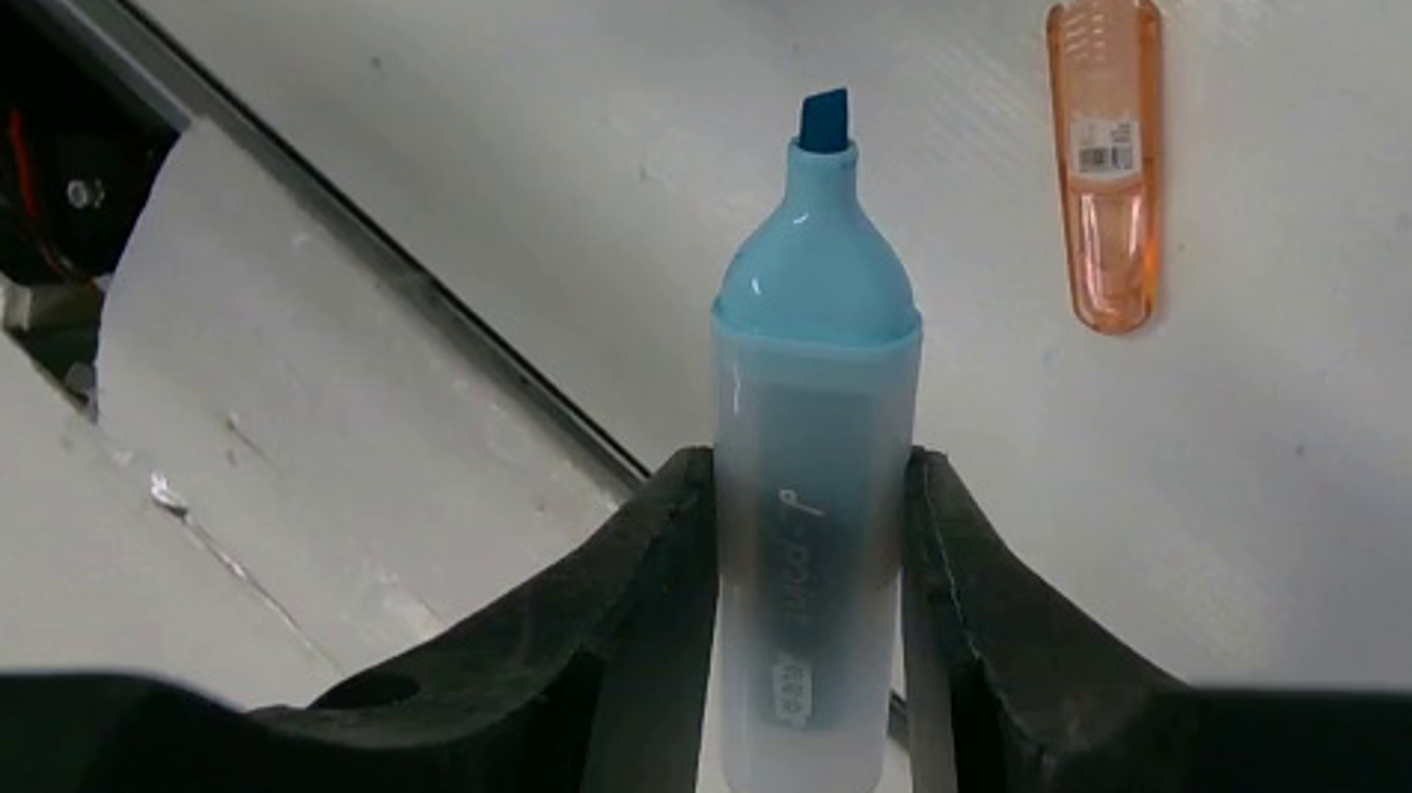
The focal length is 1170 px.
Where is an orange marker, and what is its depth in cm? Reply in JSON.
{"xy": [1104, 37], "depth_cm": 28.4}
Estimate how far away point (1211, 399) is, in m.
0.302
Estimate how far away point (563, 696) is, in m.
0.073
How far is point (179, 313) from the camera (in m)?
0.424
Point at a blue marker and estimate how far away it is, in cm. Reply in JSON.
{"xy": [813, 319], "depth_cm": 13.2}
